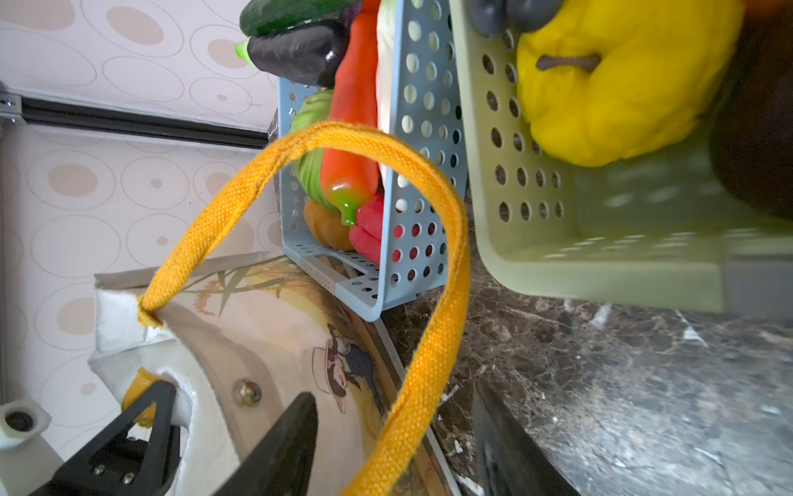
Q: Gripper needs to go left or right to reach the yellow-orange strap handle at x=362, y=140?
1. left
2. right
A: 1
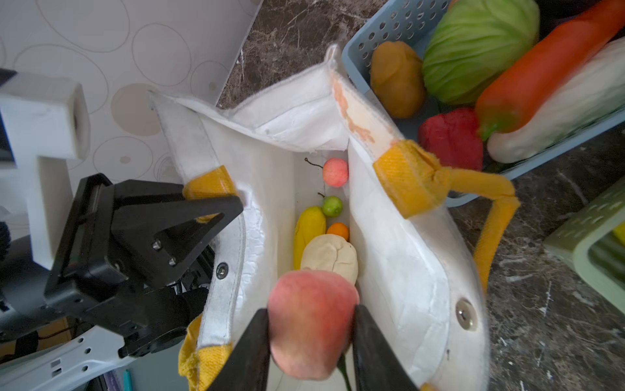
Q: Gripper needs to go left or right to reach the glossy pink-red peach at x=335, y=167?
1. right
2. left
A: 1
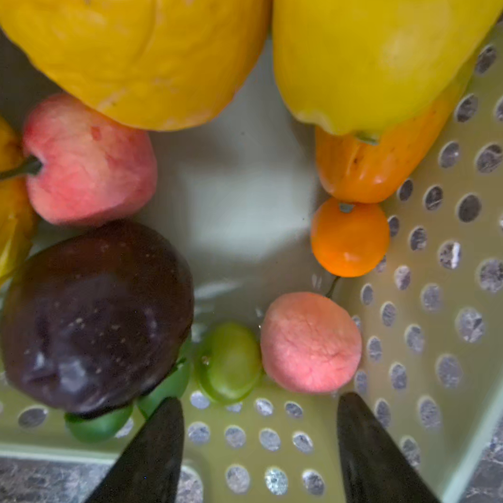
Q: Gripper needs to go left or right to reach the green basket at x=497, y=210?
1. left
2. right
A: 2
